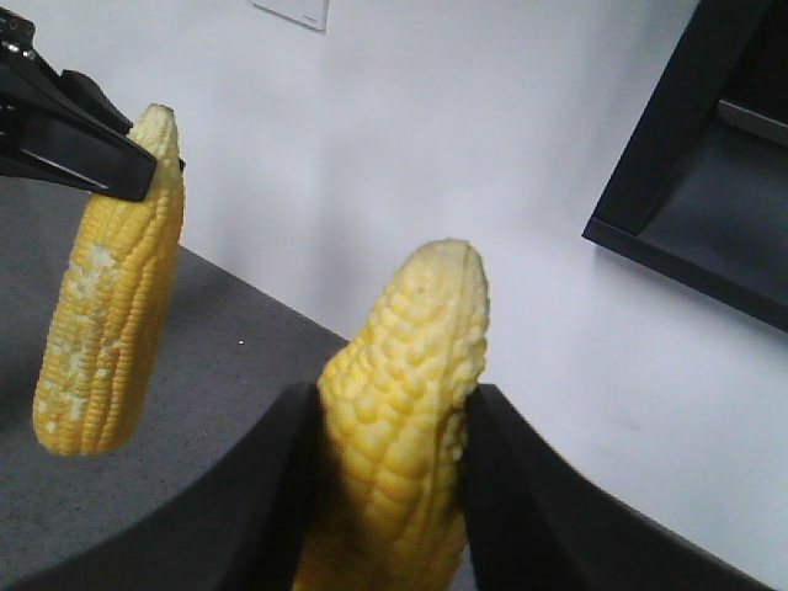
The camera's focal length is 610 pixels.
The maximum extent of the plain yellow corn cob seen at <107, 319> is roughly 17.8 centimetres.
